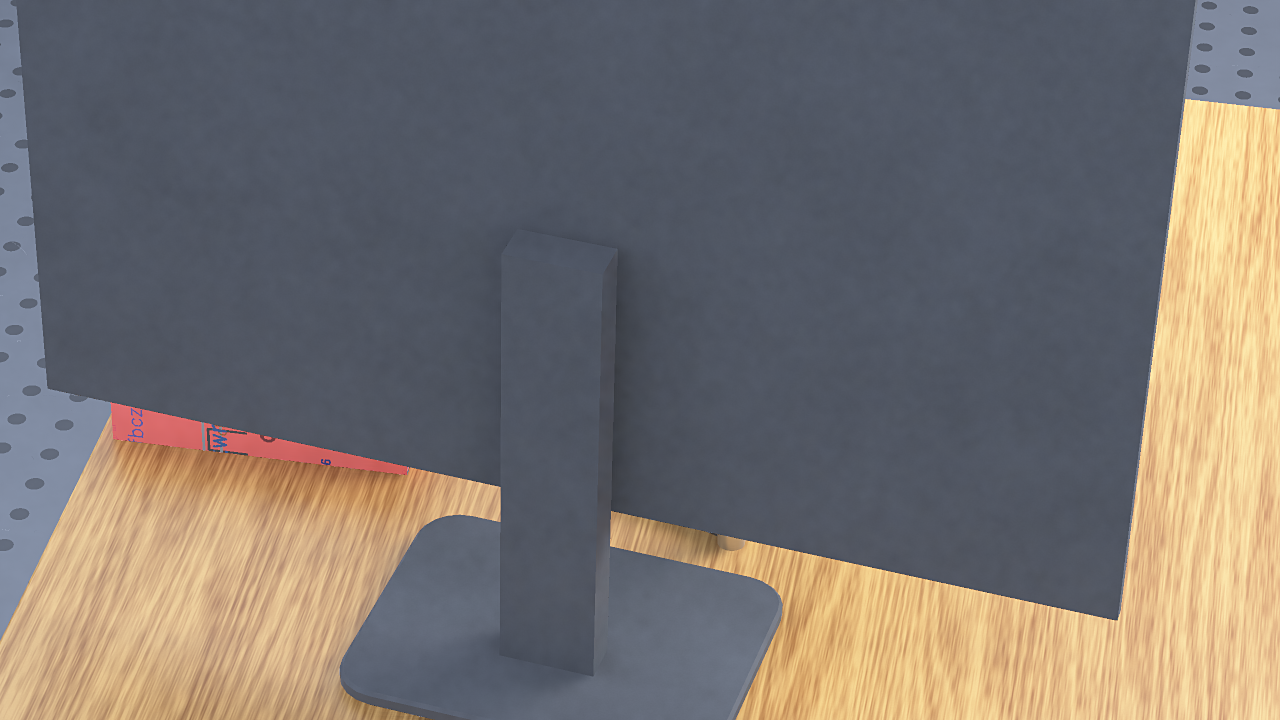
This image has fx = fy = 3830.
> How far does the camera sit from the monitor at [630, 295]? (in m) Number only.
2.00
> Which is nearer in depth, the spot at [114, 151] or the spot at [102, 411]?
spot at [114, 151]
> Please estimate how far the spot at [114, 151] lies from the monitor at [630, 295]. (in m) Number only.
0.29
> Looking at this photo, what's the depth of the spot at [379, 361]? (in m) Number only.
2.08
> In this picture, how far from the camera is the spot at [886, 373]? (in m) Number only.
1.98
